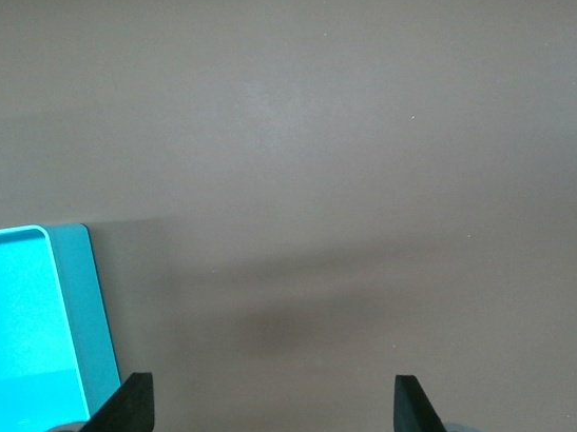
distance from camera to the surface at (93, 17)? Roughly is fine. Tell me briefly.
The surface at (93, 17) sits about 51 cm away.
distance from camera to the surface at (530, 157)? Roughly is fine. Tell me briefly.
The surface at (530, 157) sits about 52 cm away.
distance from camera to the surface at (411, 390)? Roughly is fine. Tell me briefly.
The surface at (411, 390) sits about 13 cm away.
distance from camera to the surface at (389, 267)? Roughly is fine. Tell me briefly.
The surface at (389, 267) sits about 54 cm away.
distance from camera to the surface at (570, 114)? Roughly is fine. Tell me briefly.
The surface at (570, 114) sits about 52 cm away.
